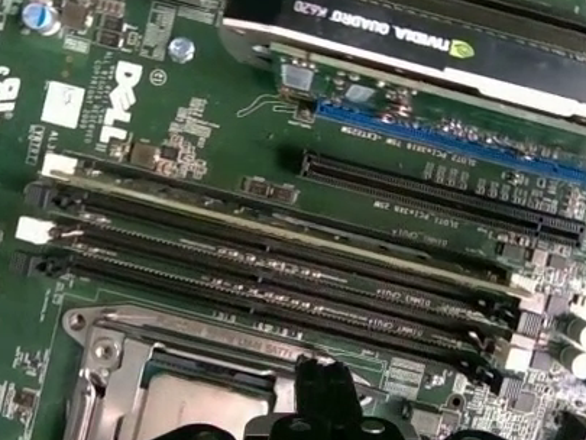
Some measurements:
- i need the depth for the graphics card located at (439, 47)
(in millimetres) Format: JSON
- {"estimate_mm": 113}
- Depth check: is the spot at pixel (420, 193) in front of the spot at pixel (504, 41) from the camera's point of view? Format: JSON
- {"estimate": false}
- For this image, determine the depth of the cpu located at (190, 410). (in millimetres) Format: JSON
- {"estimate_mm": 187}
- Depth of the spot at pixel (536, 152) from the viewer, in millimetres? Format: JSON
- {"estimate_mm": 180}
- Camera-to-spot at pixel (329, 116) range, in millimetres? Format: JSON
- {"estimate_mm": 180}
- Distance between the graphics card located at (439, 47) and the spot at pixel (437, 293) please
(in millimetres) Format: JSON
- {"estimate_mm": 95}
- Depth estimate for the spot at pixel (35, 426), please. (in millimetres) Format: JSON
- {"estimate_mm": 195}
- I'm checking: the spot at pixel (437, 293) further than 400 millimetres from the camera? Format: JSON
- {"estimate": false}
